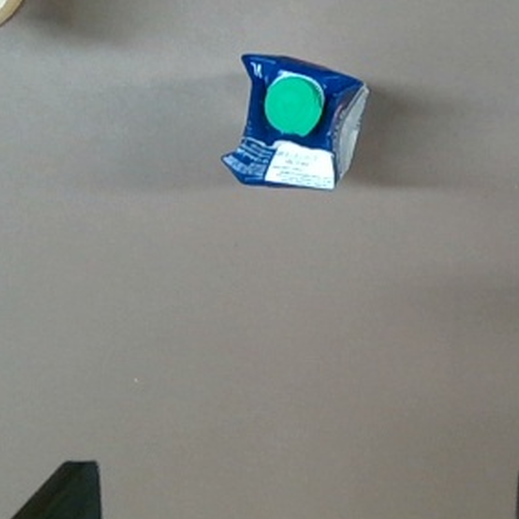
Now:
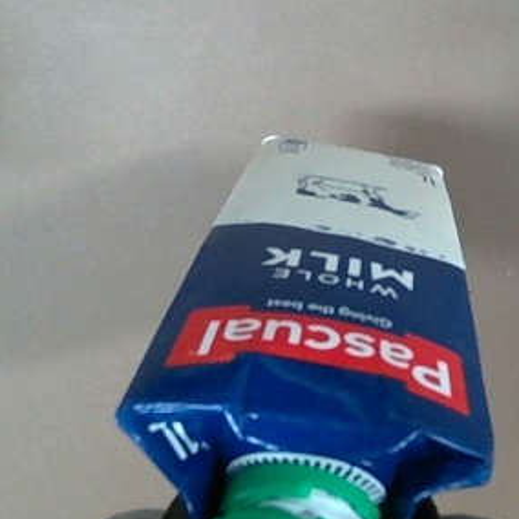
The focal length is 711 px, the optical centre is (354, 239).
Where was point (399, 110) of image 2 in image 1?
[460, 56]
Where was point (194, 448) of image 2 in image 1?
moved
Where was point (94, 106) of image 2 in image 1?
[250, 14]
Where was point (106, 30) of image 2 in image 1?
out of view
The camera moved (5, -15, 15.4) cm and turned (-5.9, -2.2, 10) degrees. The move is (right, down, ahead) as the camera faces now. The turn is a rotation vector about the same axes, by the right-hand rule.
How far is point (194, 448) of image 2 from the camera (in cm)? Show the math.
In image 1: it moved, so can't triangulate
Estimated depth ≈ 12.0 cm
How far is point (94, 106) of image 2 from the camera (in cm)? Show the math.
In image 1: (250, 14)
Lens distortion: small
Corrected for the turn = (250, 14) rotated by (5.9, 2.2, -10) degrees = (229, -47)
Shift in y = -47 - 106 = -153 px
Pixels from centre = -47 - 239 = -286 px
Depth = (focal length · move down - pixels from centre · move ahead) / shift = (711 · (-15) - (-286) · 15.4) / (-153) = (-10665 - (-4404.4)) / (-153) = -6260.6 / (-153) = 40.9 cm
